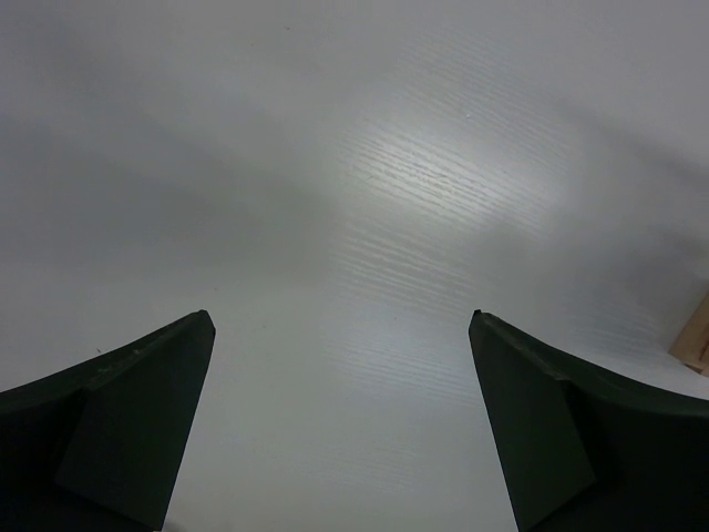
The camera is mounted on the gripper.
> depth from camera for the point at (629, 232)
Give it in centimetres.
31.4
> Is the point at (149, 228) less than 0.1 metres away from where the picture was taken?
No.
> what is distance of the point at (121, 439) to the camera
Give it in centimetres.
9.2
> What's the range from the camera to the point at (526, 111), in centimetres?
27.3
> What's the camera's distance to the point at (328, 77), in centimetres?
24.8
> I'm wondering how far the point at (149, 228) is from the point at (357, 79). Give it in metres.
0.151
